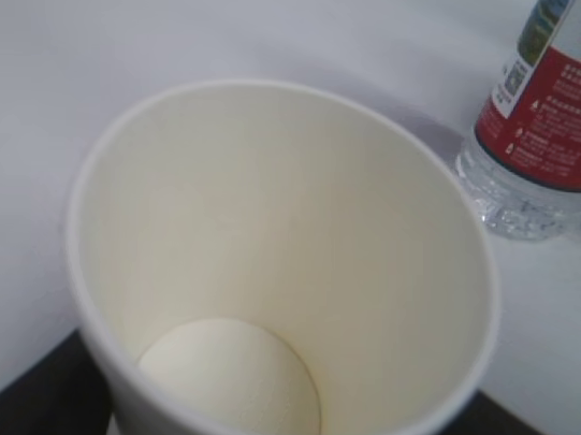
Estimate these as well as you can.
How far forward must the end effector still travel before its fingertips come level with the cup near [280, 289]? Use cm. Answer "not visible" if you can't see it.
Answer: 2.9
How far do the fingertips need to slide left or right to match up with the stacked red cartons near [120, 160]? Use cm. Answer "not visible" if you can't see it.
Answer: not visible
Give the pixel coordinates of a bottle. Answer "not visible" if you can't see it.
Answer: [538, 106]
